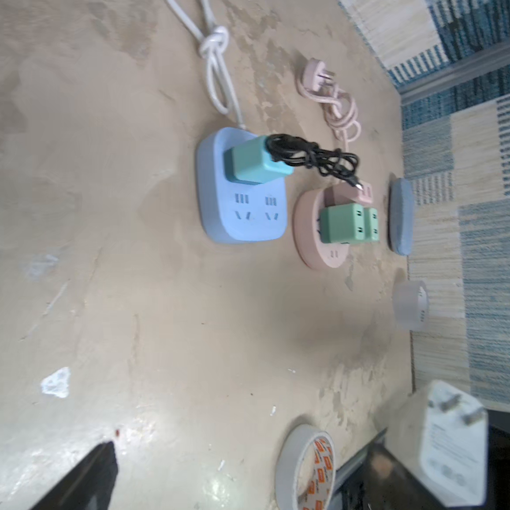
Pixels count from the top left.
To slide the white adapter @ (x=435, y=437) away from the centre of the photo, which side of it should I push, right or left? Format: JSON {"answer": "left"}
Is 'go left' good advice for getting the gripper to the white adapter, judging by the camera view? Format: JSON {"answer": "no"}
Assuming they are the same real size, which would fill more of this camera's frame, the round pink power strip or the white adapter? Format: JSON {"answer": "the white adapter"}
Shifting the gripper to the camera's right: is that moving closer to the round pink power strip? Format: JSON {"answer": "yes"}
